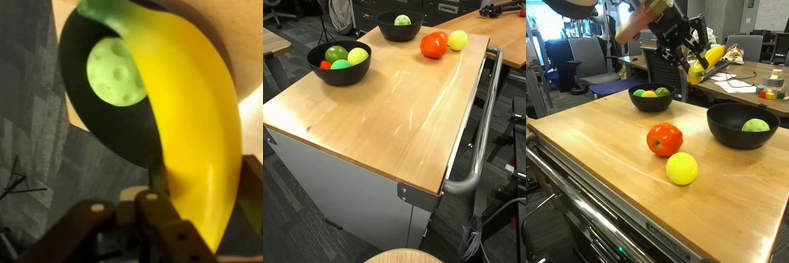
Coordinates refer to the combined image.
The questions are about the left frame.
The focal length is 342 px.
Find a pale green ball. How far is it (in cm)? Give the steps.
Pixel: (114, 74)
Endpoints: (99, 40), (125, 106)
Apparent span = sqrt((125 - 99)**2 + (106 - 40)**2) = 71 px
Physical span ~ 6.4 cm
Depth = focal length * physical span / apparent span = 342 * 6.4 / 71 = 30.8 cm
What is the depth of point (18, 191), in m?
2.725
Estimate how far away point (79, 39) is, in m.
0.313
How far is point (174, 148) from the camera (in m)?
0.150
